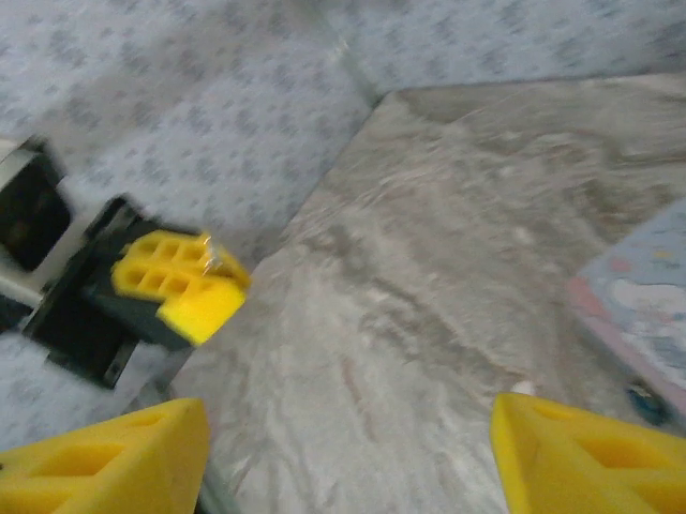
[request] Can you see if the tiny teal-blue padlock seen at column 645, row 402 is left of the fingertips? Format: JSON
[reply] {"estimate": false}
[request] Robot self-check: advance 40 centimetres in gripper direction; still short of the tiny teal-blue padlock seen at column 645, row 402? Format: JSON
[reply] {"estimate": false}
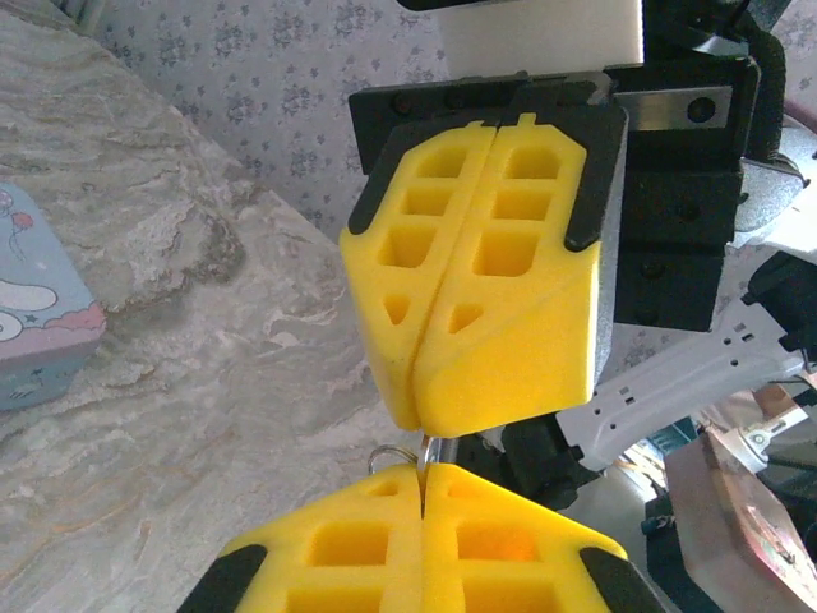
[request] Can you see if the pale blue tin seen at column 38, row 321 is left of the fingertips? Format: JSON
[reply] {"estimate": true}
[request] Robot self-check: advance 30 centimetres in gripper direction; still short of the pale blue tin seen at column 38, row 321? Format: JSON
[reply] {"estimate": false}
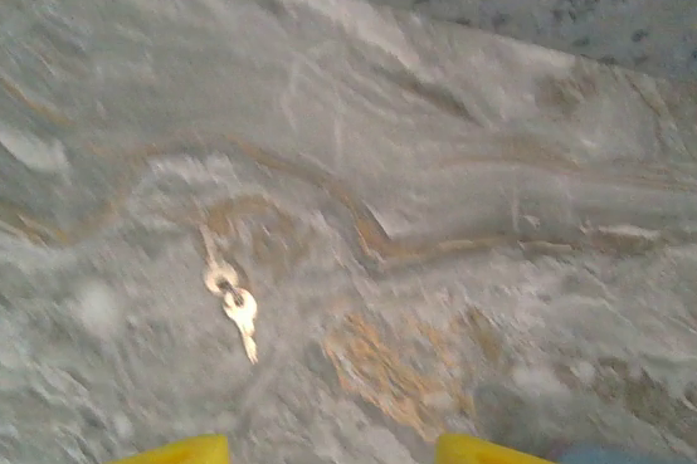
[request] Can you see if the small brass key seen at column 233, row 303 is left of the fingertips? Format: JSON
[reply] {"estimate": true}
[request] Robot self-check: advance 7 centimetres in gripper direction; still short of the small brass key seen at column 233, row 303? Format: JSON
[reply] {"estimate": true}
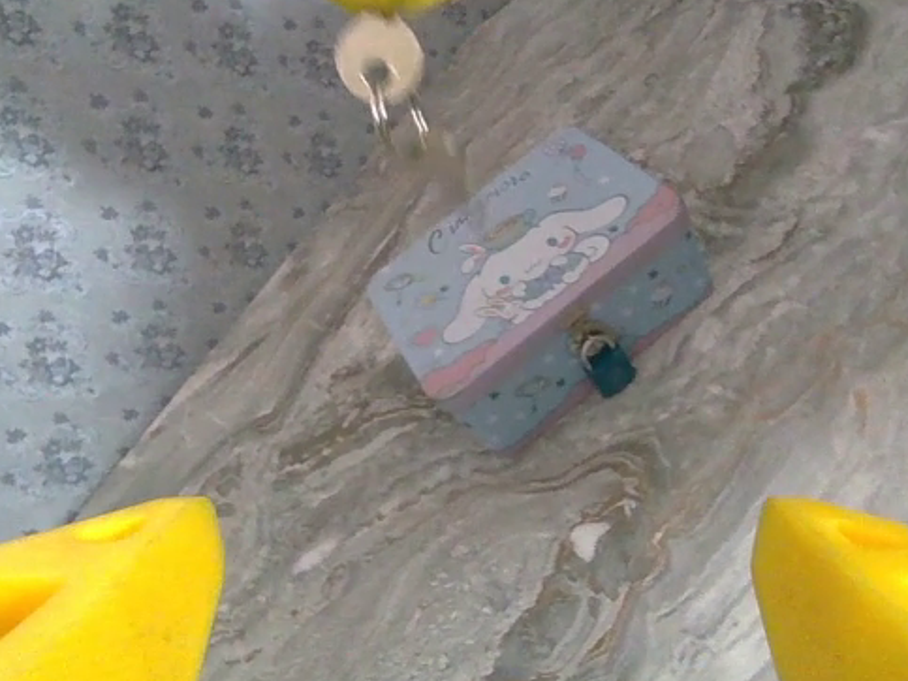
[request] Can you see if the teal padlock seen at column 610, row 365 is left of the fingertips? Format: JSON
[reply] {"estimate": false}
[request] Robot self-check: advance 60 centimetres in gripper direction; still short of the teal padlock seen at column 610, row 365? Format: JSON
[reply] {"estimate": false}
